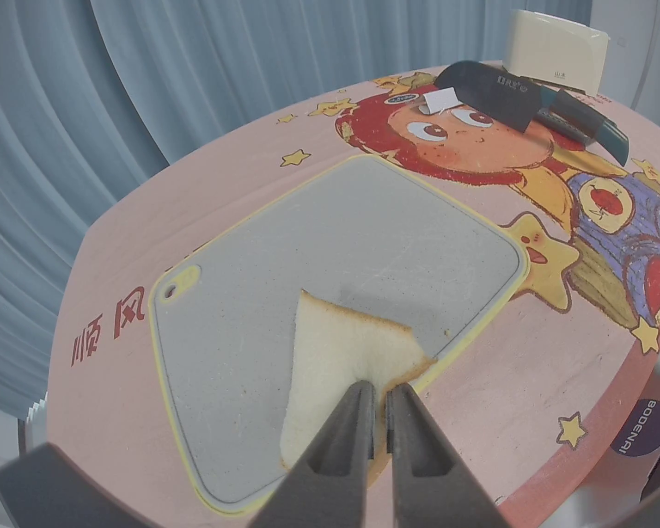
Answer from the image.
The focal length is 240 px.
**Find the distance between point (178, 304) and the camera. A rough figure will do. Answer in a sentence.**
Along the camera's viewing axis, point (178, 304) is 186 mm out.

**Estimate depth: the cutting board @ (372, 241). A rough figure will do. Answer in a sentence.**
Seen from the camera, the cutting board @ (372, 241) lies at a depth of 170 mm.

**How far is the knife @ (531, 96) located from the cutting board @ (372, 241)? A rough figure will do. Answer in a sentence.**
The cutting board @ (372, 241) lies at a distance from the knife @ (531, 96) of about 264 mm.

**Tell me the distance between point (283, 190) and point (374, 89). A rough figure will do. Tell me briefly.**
Straight-line distance, point (283, 190) to point (374, 89): 326 mm.

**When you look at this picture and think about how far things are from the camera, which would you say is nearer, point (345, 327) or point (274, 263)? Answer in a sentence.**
Between point (345, 327) and point (274, 263), the lens is nearest to point (345, 327).

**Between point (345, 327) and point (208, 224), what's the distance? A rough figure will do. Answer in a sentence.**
In the real scene, point (345, 327) and point (208, 224) are separated by 208 mm, point to point.

